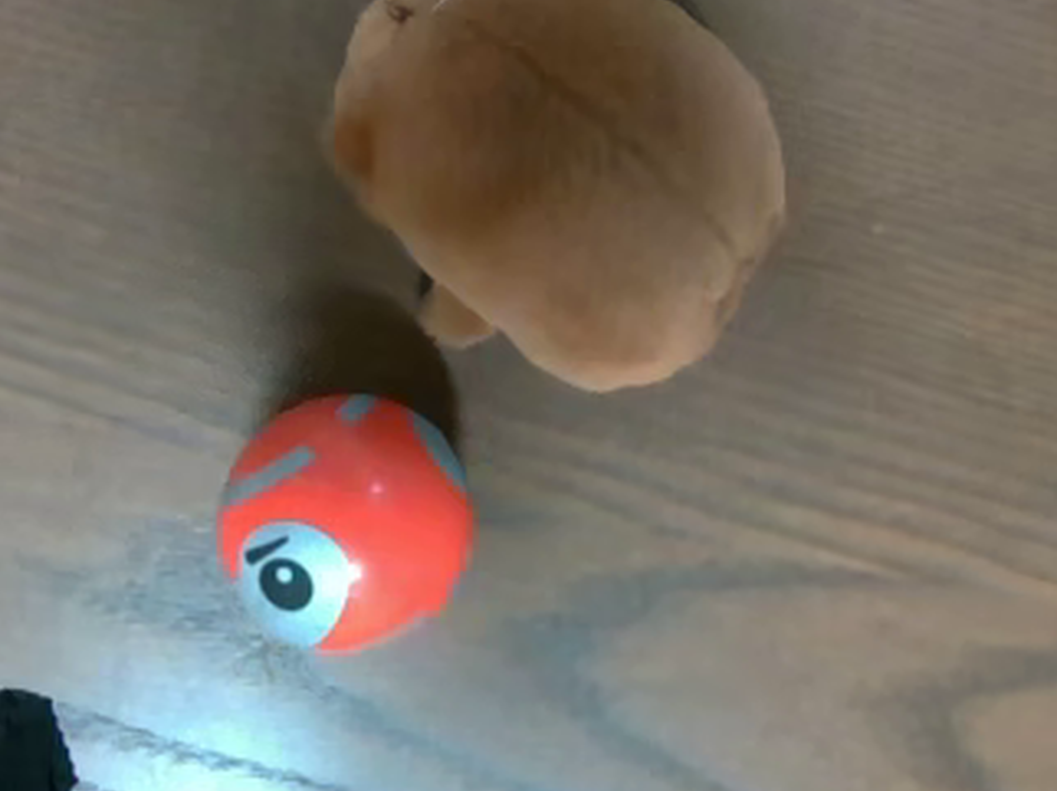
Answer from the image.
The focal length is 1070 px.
If I poke the eye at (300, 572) on its right side, will it slide toward the centre of the photo?
no
Would the orange ball take up less room on the table than the eye?
no
If a camera held a short fixed distance away must tile images to capture a whole object, which of the brown plush toy or the eye would need fewer tiles?
the eye
If the brown plush toy is dragged toward the eye, which side of the brown plush toy trails, right or left?
right
With 12 o'clock as straight ahead, which is closer to the direction of the orange ball for a viewer in front of the camera looking back at it: 9 o'clock or 3 o'clock?
3 o'clock
Suppose the camera faces due south. Is the orange ball on the east or west side of the brown plush toy?
east
